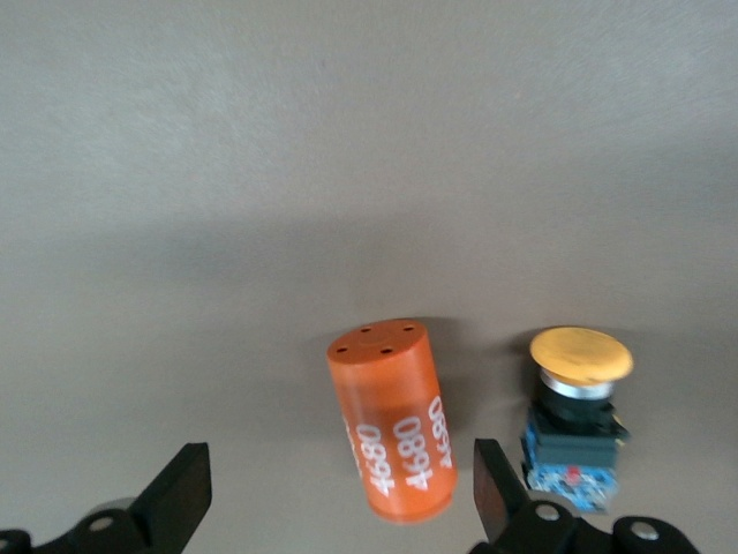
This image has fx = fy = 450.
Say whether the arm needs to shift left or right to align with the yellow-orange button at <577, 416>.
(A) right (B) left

A

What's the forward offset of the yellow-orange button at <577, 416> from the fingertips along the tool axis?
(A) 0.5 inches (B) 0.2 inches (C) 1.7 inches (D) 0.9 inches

D

